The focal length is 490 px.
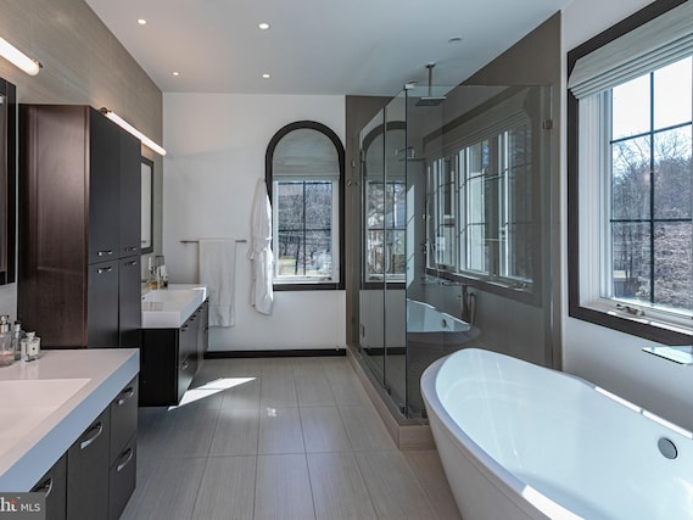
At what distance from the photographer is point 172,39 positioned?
355 cm

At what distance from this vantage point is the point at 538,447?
2.35m

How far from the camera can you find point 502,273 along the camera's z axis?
10.7 feet

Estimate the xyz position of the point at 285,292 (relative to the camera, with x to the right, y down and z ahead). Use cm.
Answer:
(-64, 34, 513)

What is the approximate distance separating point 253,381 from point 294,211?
181cm

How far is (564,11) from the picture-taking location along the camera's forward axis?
2.97m

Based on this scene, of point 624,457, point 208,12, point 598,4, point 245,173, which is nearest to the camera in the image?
point 624,457

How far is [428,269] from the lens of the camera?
3.35m

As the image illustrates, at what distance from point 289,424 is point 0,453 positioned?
2.14 metres

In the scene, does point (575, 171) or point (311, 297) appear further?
point (311, 297)

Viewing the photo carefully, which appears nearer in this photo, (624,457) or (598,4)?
(624,457)

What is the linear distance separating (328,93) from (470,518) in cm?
423

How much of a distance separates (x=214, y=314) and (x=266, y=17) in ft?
9.43

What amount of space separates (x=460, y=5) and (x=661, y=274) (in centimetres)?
193

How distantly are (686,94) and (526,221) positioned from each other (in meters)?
1.18

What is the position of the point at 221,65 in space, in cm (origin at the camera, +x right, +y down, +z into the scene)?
(-105, -163, 411)

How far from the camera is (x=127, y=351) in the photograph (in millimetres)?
2177

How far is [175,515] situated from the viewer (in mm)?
2261

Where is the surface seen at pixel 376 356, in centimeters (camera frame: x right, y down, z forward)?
(25, 80, 407)

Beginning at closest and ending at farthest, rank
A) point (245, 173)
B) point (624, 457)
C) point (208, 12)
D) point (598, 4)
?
point (624, 457) → point (598, 4) → point (208, 12) → point (245, 173)

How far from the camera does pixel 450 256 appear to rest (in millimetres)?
3334

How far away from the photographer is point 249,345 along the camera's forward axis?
201 inches

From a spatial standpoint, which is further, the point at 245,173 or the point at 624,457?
the point at 245,173
